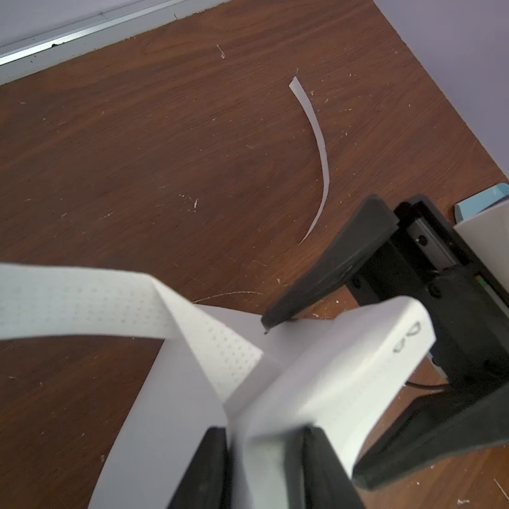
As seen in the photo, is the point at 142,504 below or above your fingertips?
Below
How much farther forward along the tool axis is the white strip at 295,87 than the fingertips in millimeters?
Around 408 mm
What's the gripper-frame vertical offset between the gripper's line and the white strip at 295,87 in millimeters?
98 mm up
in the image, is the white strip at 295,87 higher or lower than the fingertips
Higher
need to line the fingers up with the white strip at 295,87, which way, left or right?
Right
